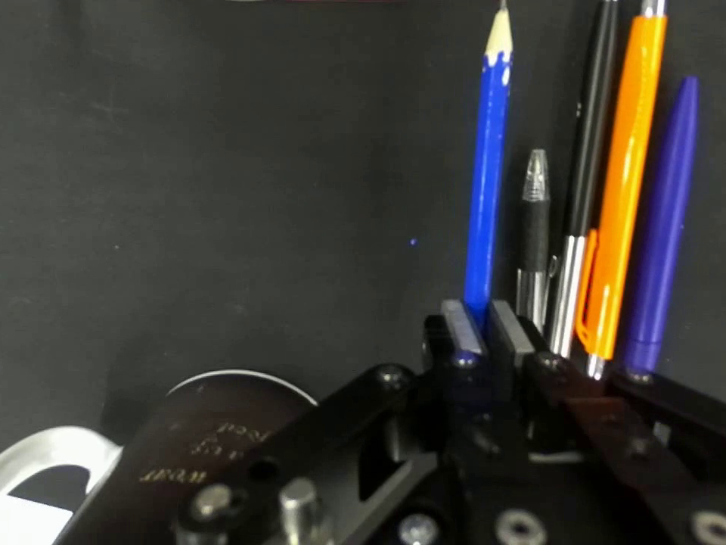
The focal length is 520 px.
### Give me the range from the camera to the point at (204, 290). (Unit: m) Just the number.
0.199

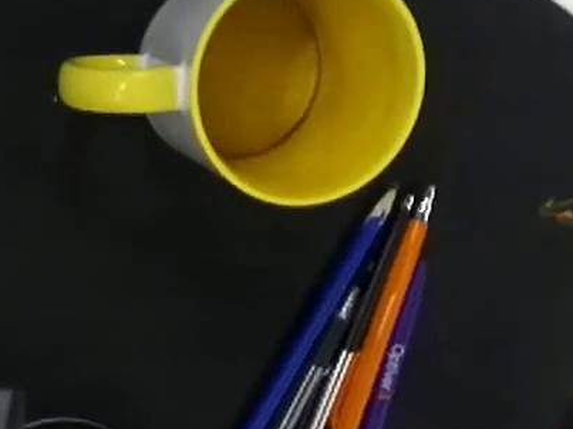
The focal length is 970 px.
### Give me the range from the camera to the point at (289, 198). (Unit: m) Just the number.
0.349

